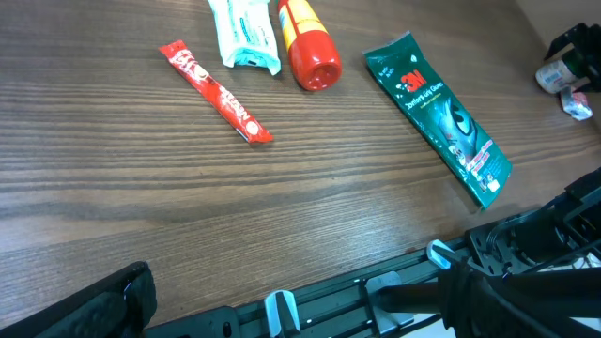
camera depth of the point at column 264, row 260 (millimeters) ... 297
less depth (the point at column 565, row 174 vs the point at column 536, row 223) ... point at column 536, row 223
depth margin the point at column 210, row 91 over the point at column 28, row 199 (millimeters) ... 89
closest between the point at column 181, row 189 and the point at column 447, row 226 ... point at column 181, row 189
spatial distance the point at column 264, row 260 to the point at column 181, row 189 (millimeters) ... 105
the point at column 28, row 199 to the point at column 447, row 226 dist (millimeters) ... 449
